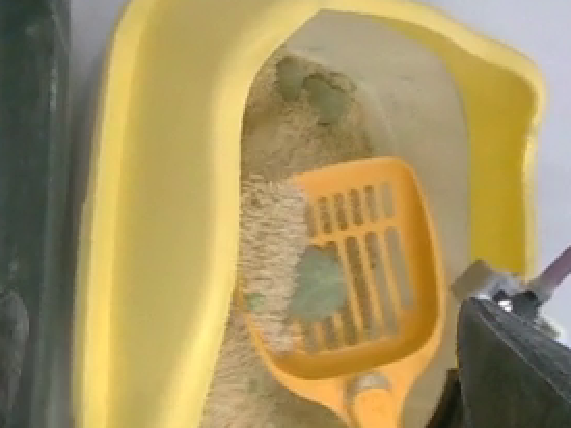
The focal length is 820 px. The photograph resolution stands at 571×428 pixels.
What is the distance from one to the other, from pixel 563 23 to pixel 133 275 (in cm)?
58.6

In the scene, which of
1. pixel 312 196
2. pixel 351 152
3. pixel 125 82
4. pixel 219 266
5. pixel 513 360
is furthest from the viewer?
pixel 351 152

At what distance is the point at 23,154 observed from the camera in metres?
0.396

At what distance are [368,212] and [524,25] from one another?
1.323 ft

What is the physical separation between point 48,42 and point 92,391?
0.165 meters

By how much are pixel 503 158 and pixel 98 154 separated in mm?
263

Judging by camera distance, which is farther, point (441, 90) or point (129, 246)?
point (441, 90)

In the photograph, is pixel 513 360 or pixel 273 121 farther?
pixel 273 121

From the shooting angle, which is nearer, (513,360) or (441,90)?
(513,360)

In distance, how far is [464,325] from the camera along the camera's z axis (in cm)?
15.3

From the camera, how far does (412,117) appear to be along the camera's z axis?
559mm

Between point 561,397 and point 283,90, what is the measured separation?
424 millimetres

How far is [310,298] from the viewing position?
42.5 cm

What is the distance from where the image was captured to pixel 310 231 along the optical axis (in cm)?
42.4

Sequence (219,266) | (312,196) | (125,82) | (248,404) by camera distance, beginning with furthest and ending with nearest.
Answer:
(248,404), (312,196), (125,82), (219,266)

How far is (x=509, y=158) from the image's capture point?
19.98 inches

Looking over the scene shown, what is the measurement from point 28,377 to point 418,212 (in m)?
0.209

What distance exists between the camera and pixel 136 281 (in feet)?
1.178

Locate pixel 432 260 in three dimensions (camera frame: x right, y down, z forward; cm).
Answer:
(7.5, 2.4, 41.9)

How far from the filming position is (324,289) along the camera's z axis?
42.6cm

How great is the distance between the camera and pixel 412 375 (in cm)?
40.2

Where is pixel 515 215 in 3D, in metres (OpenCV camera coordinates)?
(0.144, 0.001, 0.512)

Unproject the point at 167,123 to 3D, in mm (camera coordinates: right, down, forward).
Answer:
(-51, -39, 351)
